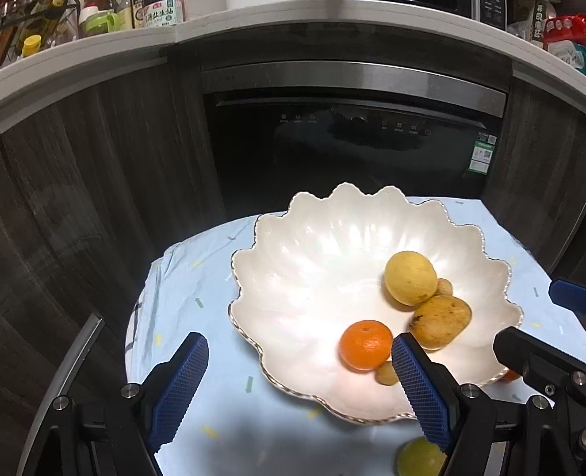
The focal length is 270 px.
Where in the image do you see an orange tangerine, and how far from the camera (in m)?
[365,345], 0.199 m

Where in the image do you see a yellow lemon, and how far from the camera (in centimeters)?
[410, 278], 23.8 centimeters

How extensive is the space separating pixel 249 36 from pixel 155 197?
35.0 cm

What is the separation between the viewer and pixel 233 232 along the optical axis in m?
0.384

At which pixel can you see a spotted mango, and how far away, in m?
[440, 320], 0.212 m

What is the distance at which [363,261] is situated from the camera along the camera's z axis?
1.059ft

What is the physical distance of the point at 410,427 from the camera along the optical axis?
0.174 metres

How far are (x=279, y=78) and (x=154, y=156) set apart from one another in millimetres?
270

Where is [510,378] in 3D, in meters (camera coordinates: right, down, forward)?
(0.214, 0.131, 0.176)

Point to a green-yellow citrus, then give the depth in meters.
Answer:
(420, 462), 0.124 meters

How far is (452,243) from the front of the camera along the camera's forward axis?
0.291 m

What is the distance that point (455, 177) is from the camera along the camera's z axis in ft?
1.514

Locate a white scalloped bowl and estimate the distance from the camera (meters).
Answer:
[311,263], 0.311 meters

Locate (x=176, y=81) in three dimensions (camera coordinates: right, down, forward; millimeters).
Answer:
(-237, -325, 453)

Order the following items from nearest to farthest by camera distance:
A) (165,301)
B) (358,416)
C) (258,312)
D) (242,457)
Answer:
(358,416)
(242,457)
(258,312)
(165,301)

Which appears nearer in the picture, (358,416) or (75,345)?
(358,416)

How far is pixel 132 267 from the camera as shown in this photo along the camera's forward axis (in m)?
0.430

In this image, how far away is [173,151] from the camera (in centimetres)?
50.2

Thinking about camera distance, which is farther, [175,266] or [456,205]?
[456,205]

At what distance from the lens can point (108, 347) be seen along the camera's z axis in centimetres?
36.5

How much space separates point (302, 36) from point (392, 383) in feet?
1.665

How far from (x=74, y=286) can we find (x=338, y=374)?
37.9cm
